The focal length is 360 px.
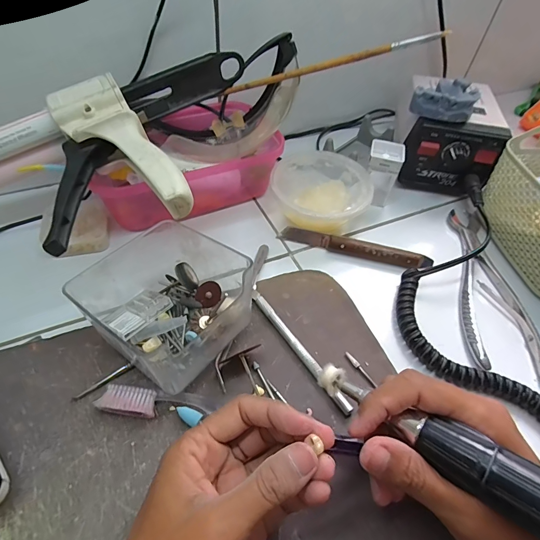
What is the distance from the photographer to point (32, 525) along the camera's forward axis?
206 millimetres

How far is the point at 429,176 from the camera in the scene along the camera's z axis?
1.368ft

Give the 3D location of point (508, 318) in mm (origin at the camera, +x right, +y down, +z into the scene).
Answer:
(215, 44, 324)

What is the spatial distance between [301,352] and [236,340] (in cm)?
5.3

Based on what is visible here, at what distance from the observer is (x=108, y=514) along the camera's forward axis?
0.211 meters

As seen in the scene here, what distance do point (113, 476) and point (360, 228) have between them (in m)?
0.313

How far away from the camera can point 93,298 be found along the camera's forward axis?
0.259 m

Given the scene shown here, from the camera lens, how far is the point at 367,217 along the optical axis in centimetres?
40.1

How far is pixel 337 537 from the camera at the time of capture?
0.213m

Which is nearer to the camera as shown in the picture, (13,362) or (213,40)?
(13,362)

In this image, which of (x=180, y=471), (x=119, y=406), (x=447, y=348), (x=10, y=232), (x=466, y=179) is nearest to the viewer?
(x=180, y=471)

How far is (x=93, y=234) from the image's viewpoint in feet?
1.096

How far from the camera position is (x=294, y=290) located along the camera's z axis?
32.5cm

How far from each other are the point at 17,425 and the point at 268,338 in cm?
18.0

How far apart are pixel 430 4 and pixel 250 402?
49.7 centimetres

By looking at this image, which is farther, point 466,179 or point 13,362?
point 466,179

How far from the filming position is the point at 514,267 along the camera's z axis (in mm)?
355

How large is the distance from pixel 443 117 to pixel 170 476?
0.396 m

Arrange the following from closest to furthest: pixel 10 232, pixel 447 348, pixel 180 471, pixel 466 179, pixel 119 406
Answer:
1. pixel 180 471
2. pixel 119 406
3. pixel 447 348
4. pixel 10 232
5. pixel 466 179

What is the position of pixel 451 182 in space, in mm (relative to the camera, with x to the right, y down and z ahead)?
(211, -101, 417)

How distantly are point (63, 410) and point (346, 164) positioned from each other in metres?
0.339

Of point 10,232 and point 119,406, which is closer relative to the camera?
point 119,406

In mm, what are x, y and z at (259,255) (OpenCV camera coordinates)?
(-10, -14, 344)
